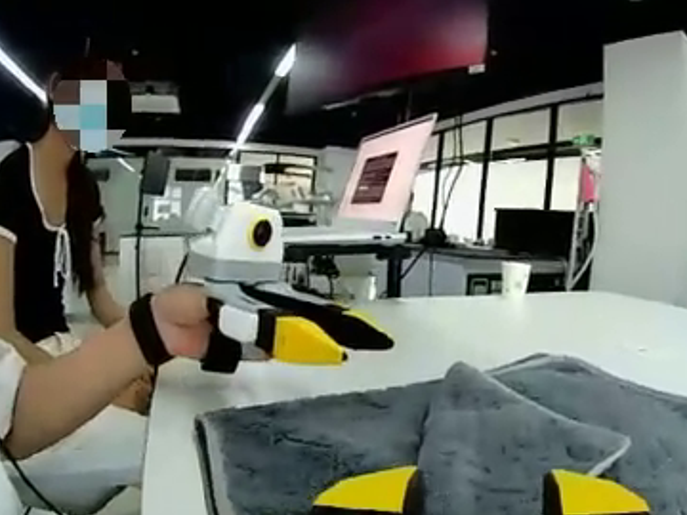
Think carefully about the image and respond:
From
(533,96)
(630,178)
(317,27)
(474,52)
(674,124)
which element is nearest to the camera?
(474,52)

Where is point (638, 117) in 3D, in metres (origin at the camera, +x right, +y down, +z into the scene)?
(1.983, -1.075, 2.160)

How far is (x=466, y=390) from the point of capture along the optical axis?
267 mm

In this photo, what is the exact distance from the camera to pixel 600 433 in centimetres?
18.3

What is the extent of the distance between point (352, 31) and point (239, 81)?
14.077 ft

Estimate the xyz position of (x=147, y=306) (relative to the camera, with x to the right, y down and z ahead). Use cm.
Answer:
(-18.2, 3.8, 33.5)

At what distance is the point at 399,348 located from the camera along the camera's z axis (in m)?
0.485

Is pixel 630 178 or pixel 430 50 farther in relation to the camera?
pixel 630 178

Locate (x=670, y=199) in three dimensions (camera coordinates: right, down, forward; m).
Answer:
(2.078, -0.442, 1.965)

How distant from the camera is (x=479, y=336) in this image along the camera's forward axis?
0.537 meters

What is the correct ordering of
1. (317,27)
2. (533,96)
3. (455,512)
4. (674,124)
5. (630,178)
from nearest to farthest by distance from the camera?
(455,512) < (317,27) < (674,124) < (630,178) < (533,96)

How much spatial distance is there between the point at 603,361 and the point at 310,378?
35.6cm

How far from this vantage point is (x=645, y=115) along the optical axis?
2103 mm

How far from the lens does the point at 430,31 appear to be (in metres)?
0.665

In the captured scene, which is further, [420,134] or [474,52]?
[420,134]

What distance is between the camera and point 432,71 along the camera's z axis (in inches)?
26.11

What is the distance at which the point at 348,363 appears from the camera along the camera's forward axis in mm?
427

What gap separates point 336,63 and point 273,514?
2.992 feet

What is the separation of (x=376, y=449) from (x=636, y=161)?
2.901 meters

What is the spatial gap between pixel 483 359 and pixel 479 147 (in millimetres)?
4794

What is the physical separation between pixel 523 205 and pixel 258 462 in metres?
4.366

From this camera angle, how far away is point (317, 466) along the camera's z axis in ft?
0.667
